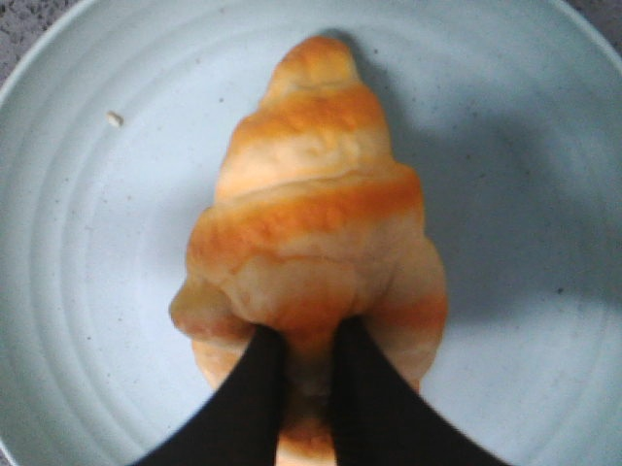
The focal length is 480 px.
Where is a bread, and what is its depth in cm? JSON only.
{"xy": [311, 222], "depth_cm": 11.0}
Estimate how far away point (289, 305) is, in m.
0.107
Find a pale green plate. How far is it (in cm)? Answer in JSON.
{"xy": [78, 243], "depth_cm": 15.2}
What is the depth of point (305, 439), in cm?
11.2
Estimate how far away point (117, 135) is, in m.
0.145
